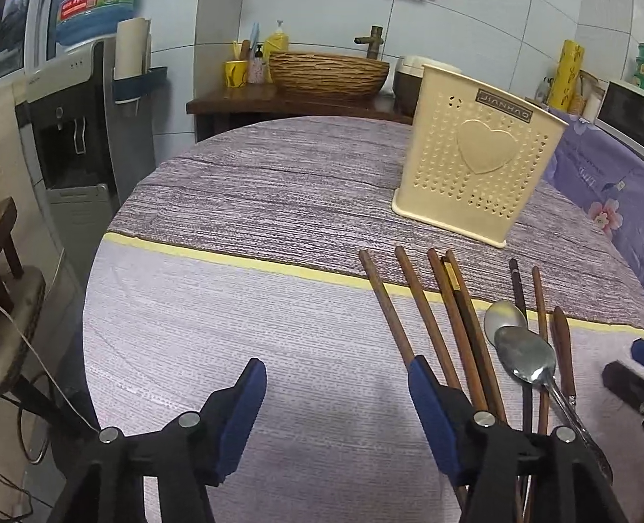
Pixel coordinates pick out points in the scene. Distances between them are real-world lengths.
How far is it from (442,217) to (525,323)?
136 millimetres

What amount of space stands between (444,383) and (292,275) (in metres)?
0.127

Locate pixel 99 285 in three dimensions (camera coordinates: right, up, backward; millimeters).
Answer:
(-177, -15, -185)

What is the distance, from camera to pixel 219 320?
0.581 feet

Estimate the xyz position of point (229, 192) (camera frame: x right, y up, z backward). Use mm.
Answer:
(-97, 73, -294)

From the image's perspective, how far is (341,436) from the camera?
0.425 ft

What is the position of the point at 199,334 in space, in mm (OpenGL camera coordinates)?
(-76, -44, -167)

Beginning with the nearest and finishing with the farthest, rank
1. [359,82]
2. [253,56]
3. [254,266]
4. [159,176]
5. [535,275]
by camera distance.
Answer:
[254,266], [535,275], [159,176], [359,82], [253,56]

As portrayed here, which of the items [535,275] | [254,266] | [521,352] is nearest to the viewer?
[521,352]

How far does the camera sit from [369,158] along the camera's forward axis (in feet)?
1.336

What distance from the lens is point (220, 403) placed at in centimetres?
8.5

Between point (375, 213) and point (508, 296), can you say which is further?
point (375, 213)

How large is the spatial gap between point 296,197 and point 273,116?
0.603 metres

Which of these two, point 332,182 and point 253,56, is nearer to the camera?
point 332,182

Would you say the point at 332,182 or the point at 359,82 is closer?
the point at 332,182

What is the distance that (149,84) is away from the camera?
584 millimetres

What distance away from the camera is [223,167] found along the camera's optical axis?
34.2cm

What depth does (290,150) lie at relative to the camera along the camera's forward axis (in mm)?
400

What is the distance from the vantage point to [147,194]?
0.281 metres

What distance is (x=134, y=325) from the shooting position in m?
0.164

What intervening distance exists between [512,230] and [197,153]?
43.2cm

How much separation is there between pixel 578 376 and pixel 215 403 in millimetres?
259

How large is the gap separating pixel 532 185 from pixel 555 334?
0.141 m
